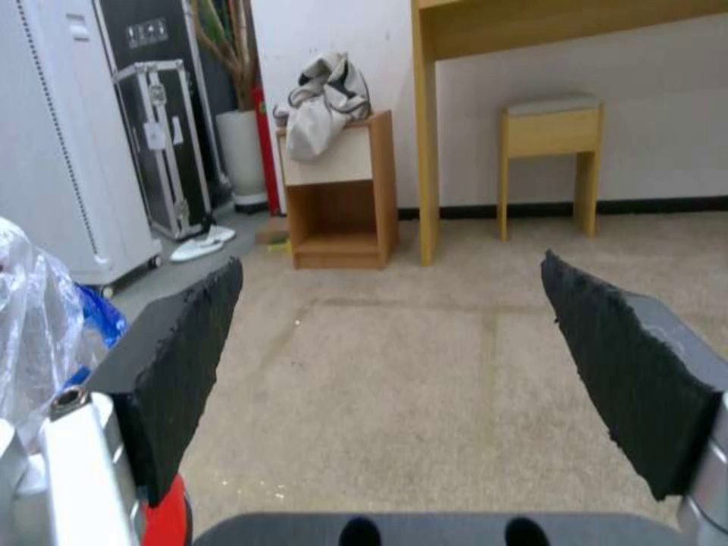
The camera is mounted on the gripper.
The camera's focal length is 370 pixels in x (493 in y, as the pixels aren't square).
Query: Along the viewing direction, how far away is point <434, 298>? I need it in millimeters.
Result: ~1221 millimeters.
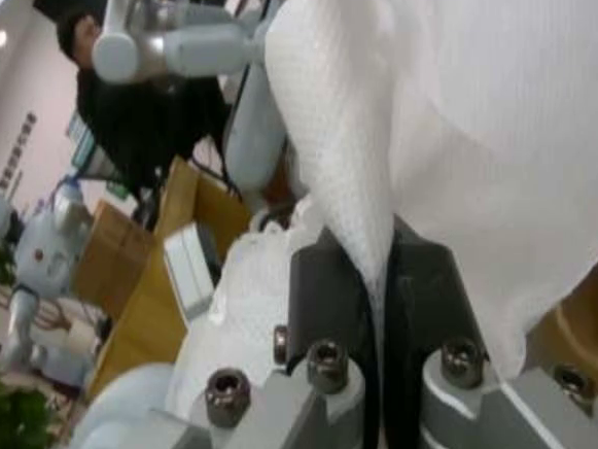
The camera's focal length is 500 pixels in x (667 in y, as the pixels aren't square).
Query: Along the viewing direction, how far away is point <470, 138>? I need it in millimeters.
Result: ~138 millimeters.
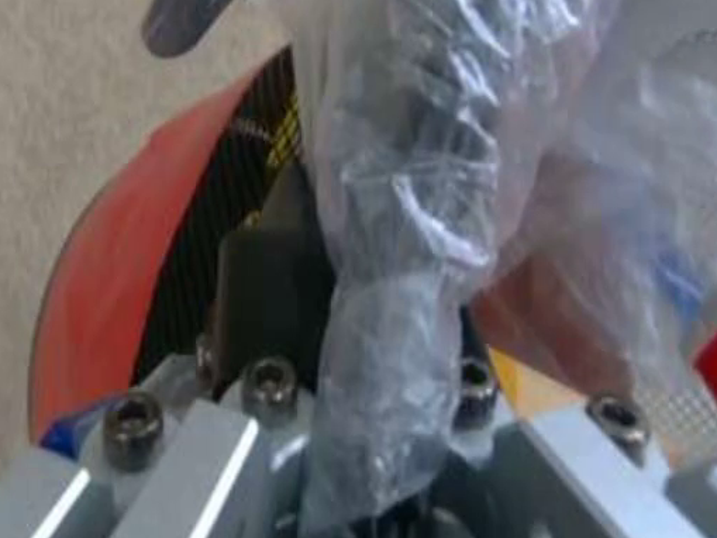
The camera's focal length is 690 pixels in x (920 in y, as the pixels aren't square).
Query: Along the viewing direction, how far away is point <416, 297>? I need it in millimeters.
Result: ~92 millimeters.
